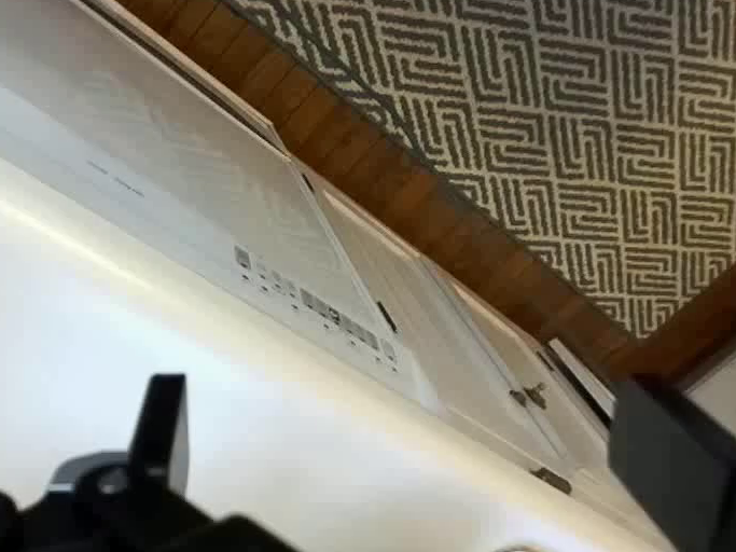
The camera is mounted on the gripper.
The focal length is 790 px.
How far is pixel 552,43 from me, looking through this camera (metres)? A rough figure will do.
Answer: Roughly 1.6 m from the viewpoint.
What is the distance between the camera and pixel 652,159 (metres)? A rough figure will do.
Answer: 1.8 m or so.
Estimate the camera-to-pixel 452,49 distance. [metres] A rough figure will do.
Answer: I'd estimate 1.5 m.
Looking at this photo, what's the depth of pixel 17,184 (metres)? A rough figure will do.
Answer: About 0.4 m from the camera.
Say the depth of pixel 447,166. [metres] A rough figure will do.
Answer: Maybe 1.7 m.
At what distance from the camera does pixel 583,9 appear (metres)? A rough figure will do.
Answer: Somewhere near 1.6 m.
